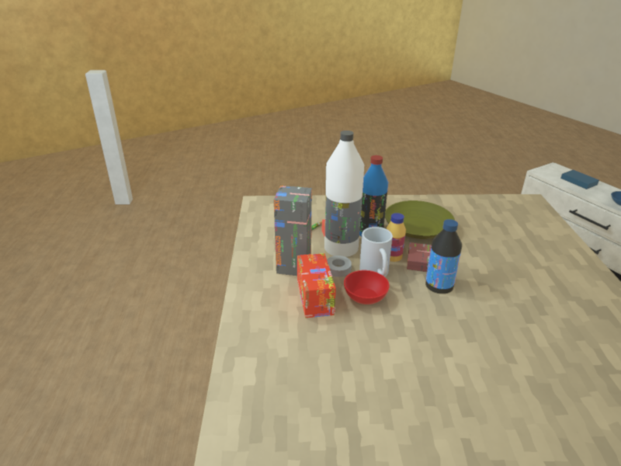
Input: Would the point at column 360, row 387 be farther from the viewpoint than the bottle at column 397, row 236? Yes or no?
Output: No
Input: is the point at column 45, row 342 more distant from the lens than the mug at column 376, row 251
Yes or no?
Output: Yes
Input: Find out if the point at column 410, row 218 is farther than 800 mm from the camera
Yes or no?
Output: Yes
Input: Taking depth into account, what's the distance between the bottle at column 397, row 236 and the mug at column 376, row 251?
Output: 93 mm
Input: What's the distance between the point at column 136, row 234 and the point at column 456, row 428?
Output: 2220 mm
Input: depth from camera for the point at column 307, row 263
Output: 1088 mm
Input: What's the depth to the point at column 105, row 358?
Output: 1911 mm
Input: Which sits closer to the camera, the point at column 456, row 428 or the point at column 136, row 234, in this frame?
Output: The point at column 456, row 428
